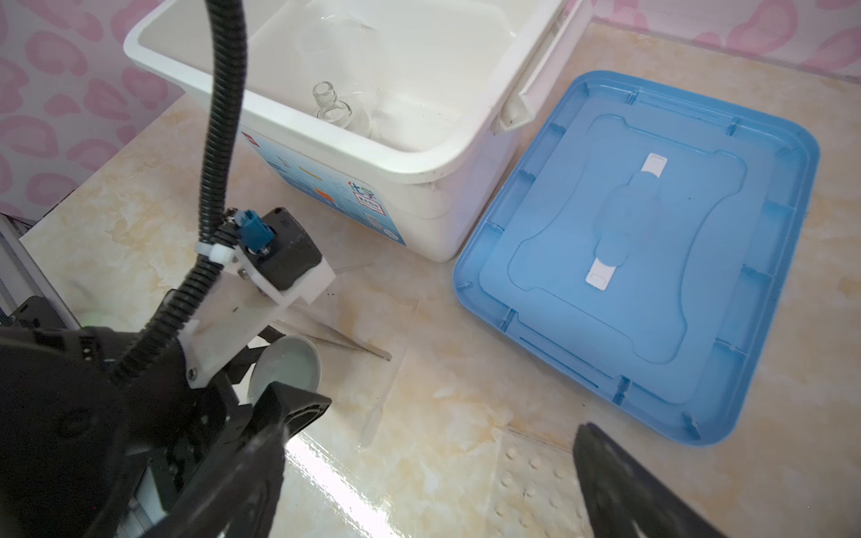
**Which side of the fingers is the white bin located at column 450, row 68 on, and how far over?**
1.2 in right

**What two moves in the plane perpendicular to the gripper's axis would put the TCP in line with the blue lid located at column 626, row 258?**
7.6 in right and 1.3 in down

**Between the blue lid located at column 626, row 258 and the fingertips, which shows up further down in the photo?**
The fingertips

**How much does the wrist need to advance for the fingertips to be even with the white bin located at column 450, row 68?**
Approximately 13.6 in

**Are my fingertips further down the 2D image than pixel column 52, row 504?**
No

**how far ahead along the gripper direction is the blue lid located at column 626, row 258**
Approximately 7.8 in

